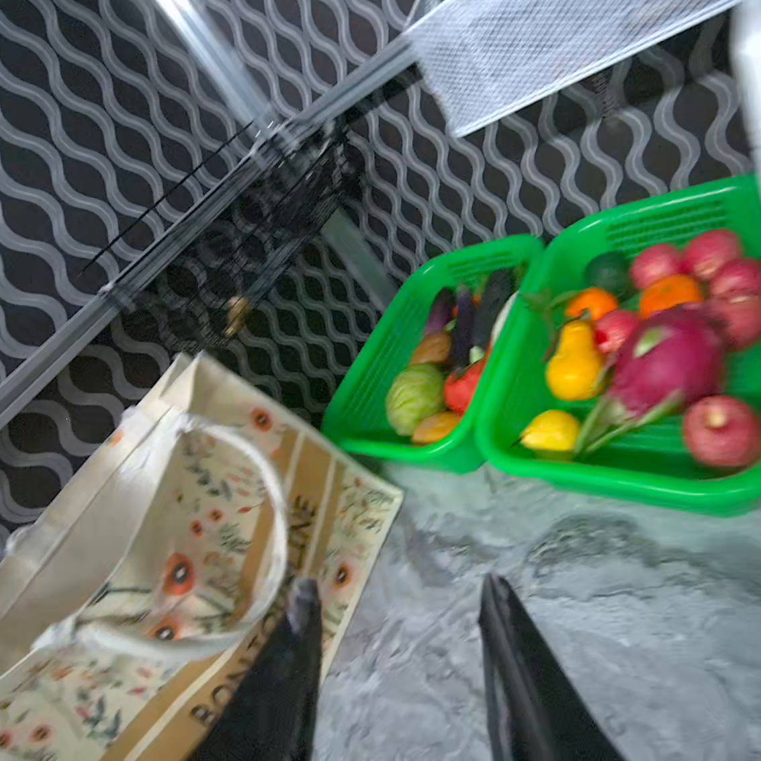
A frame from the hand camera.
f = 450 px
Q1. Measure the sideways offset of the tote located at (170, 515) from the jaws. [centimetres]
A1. Left by 18.8 centimeters.

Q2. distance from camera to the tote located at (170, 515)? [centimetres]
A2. About 37.3 centimeters.

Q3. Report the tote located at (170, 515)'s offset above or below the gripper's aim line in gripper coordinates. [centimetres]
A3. Down by 19.7 centimeters.

